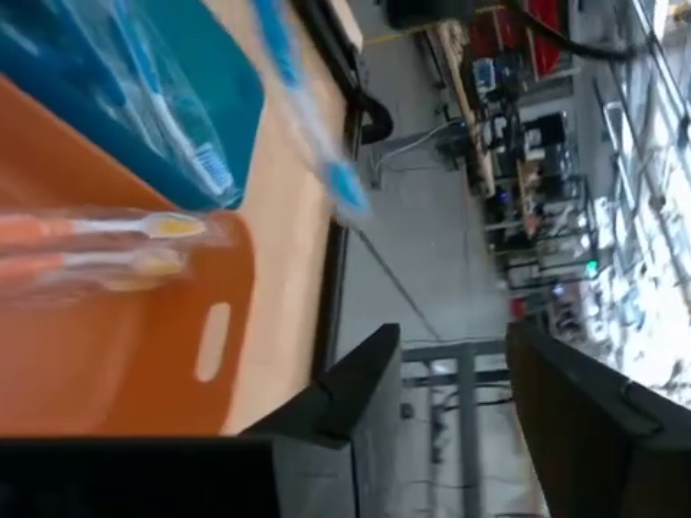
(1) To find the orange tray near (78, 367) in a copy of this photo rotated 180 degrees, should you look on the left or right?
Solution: right
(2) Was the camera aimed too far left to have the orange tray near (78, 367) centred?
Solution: no
